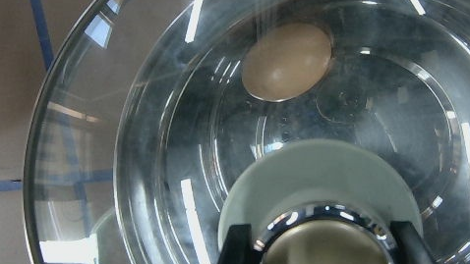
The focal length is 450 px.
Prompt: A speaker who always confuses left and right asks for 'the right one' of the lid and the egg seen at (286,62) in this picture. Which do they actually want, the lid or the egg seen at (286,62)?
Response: The egg

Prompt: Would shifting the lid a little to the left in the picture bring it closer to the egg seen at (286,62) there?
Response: Yes

